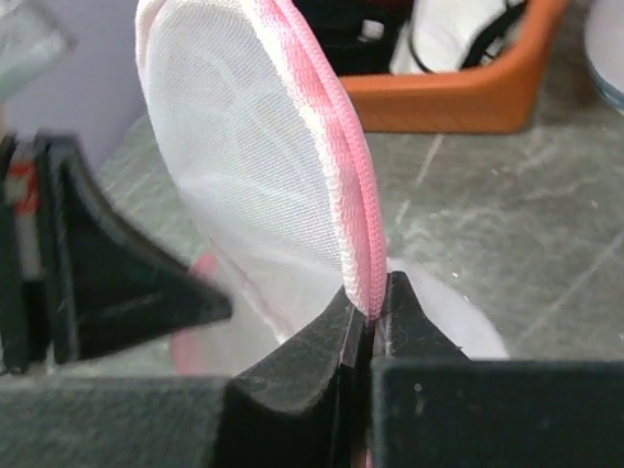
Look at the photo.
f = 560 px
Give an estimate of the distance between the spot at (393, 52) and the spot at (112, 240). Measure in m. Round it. 0.37 meters
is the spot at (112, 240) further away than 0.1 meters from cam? Yes
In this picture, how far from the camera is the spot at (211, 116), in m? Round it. 0.18 meters
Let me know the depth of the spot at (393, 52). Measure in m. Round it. 0.54 meters
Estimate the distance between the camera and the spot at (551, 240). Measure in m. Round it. 0.40 meters
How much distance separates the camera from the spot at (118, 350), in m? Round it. 0.29 meters
